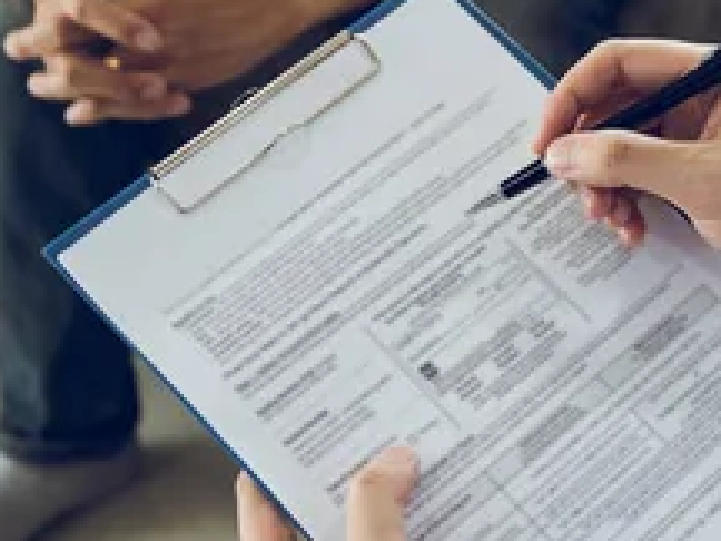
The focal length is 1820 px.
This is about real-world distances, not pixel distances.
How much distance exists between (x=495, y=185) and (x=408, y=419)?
5.2 inches

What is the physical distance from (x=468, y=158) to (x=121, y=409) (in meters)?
0.77

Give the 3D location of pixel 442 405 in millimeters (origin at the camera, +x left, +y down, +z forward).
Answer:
(-38, 63, 850)

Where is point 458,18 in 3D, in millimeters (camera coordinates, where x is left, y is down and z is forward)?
(-53, -135, 967)

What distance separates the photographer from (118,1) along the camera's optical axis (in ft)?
4.48

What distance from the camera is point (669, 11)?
1.43m

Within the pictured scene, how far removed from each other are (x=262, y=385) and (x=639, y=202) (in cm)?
20

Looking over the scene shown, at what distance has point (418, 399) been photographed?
2.80 feet

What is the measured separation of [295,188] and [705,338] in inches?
8.8

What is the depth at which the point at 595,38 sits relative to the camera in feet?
4.59

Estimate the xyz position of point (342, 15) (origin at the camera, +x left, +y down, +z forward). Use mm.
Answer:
(14, -198, 1411)

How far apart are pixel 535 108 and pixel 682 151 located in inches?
3.8

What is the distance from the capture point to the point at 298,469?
85 centimetres

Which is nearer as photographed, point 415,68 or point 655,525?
point 655,525

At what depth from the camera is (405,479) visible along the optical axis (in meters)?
0.82

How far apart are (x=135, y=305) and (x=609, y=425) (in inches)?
9.3

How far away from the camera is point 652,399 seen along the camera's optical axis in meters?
0.84

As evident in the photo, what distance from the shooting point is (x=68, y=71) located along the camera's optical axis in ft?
4.50

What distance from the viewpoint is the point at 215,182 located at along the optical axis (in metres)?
0.93
